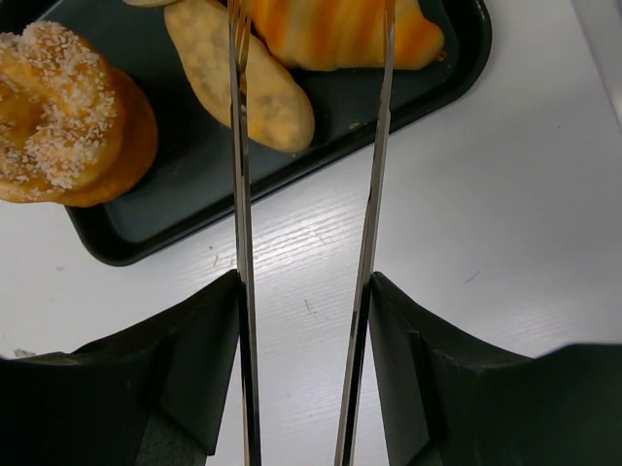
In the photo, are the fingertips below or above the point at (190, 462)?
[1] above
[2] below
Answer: 1
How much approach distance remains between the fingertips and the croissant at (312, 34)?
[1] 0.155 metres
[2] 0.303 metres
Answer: 1
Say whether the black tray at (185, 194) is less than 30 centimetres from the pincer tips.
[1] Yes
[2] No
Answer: 1
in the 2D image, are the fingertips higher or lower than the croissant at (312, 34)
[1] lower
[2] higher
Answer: 1
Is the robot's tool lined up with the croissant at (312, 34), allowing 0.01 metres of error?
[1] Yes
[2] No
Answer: 2
